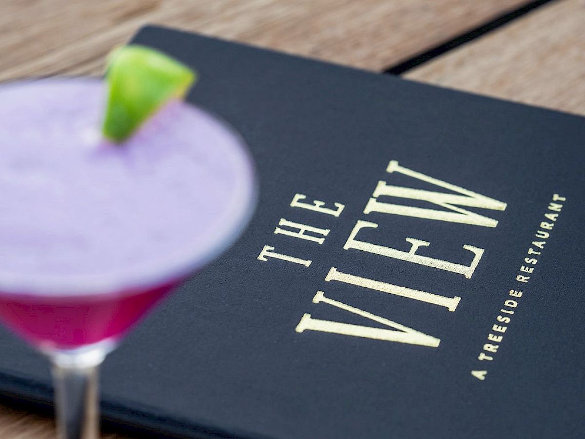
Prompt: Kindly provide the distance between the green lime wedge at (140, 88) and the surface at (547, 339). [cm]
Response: Straight line: 22.4 cm.

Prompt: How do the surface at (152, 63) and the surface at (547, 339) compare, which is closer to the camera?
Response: Going with the surface at (152, 63).

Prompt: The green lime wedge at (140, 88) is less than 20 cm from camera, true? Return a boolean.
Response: false

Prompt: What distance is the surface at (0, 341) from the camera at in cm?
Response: That's 63.5 cm.

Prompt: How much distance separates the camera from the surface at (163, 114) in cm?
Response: Roughly 53.2 cm.

